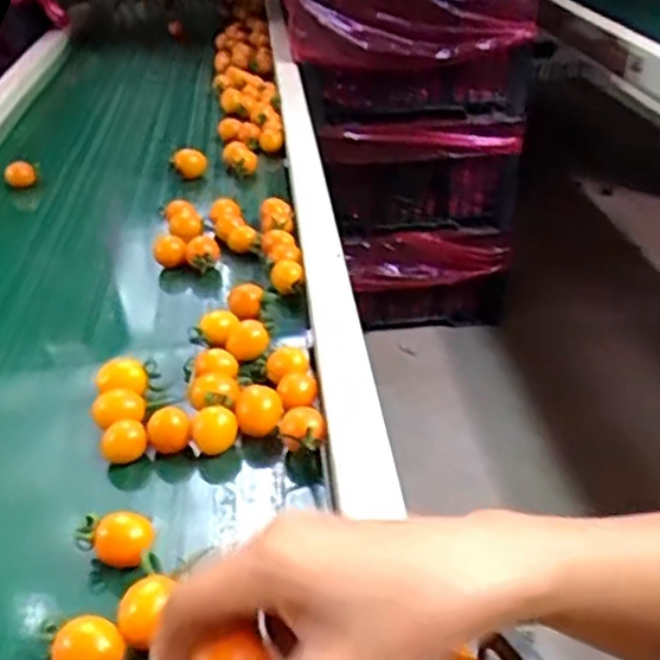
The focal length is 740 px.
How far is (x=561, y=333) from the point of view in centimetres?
142.7

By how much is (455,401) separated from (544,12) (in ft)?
2.85

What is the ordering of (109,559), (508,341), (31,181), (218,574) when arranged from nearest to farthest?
(218,574) < (109,559) < (31,181) < (508,341)

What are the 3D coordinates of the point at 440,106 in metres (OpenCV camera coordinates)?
(0.182, -0.371, 1.225)

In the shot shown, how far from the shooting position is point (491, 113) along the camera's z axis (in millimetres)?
1246

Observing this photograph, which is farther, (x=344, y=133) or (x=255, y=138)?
(x=344, y=133)

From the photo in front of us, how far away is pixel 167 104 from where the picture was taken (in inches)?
43.17

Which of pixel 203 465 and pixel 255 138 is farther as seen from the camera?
pixel 255 138

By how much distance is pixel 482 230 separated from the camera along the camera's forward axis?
1390 mm

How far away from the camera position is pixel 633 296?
1418 mm

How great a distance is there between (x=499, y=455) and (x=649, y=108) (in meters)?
0.60

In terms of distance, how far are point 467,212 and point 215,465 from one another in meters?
0.96

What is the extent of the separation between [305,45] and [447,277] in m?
0.50

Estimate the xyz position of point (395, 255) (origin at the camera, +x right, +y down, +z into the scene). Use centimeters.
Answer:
(12.2, -13.9, 138.7)

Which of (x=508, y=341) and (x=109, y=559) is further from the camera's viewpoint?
(x=508, y=341)

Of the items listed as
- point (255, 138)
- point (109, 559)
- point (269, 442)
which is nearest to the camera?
point (109, 559)

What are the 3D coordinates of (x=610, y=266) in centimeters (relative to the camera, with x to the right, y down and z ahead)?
(54.8, -12.5, 144.3)

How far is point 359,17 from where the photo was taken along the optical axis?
3.681 ft

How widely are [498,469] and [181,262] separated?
0.66 metres

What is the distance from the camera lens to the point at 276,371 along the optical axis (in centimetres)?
55.2

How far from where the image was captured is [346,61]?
1.17 metres

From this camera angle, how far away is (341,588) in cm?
26.3

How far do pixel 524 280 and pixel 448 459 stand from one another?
17.97 inches
